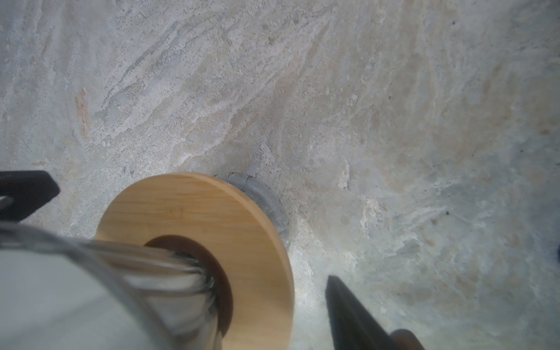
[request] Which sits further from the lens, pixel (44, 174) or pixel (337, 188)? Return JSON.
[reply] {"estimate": "pixel (337, 188)"}
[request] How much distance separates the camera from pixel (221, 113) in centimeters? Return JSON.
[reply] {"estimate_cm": 20}
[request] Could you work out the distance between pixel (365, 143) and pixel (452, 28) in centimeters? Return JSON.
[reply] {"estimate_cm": 10}
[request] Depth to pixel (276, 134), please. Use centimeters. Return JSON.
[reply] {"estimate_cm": 19}
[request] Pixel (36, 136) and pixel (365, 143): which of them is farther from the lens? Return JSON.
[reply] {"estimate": "pixel (36, 136)"}
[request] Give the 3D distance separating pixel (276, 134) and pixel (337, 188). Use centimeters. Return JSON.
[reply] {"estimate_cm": 7}
